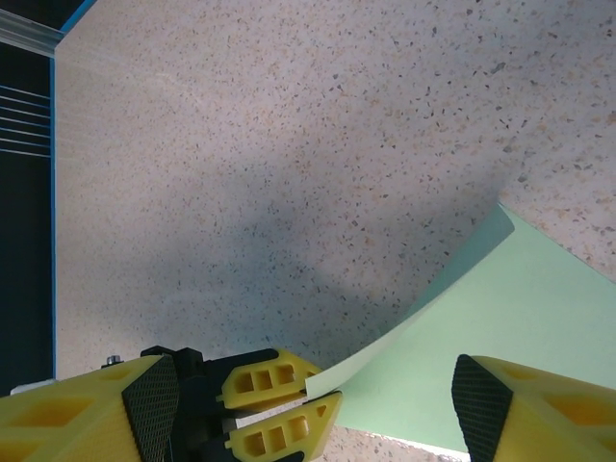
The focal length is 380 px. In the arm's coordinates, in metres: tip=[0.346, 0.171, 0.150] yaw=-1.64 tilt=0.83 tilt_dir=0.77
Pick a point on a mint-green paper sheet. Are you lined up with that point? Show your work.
Mint-green paper sheet: pixel (514, 298)
Spot straight below the gripper: (481, 309)
Error right in the image ≈ 0.017 m
Error up in the image ≈ 0.006 m
Image right, in the arm's axes = (cos(yaw), sin(yaw)) = (cos(-1.64), sin(-1.64)) = (-0.069, -0.998)
Image up, in the arm's axes = (-sin(yaw), cos(yaw)) = (0.998, -0.069)
Move = error right × image right + error up × image up = 0.017 × (-0.069, -0.998) + 0.006 × (0.998, -0.069) = (0.005, -0.017) m
Target = tip + move = (0.346, 0.171) + (0.005, -0.017) = (0.351, 0.154) m
Distance to move = √(0.005² + (-0.017)²) = 0.018 m
Lined up (within 0.02 m)? 0.018 < 0.02, so yes
